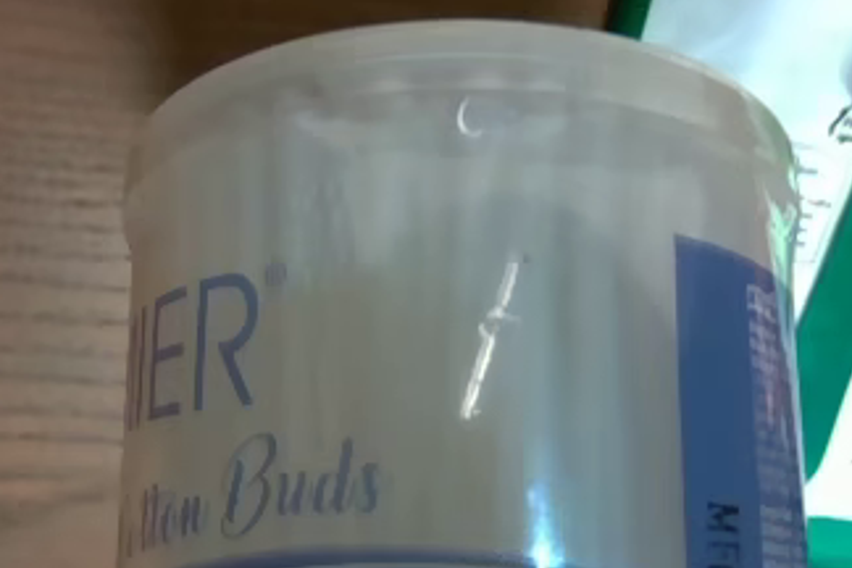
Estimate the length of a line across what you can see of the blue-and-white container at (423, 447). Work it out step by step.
Real size: about 6.3 cm
Edge pixels: (127, 447), (798, 447)
Apparent size = 798 - 127 = 671 px
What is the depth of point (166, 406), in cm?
7.7
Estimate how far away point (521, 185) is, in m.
0.072
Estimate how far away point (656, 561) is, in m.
0.070
